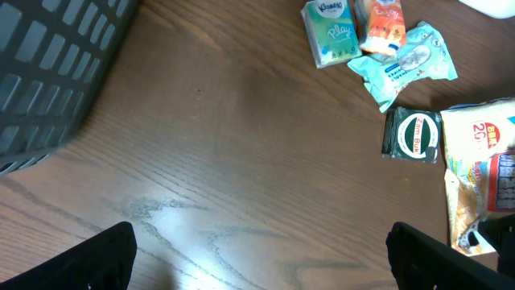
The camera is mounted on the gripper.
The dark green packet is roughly 2.5 inches across.
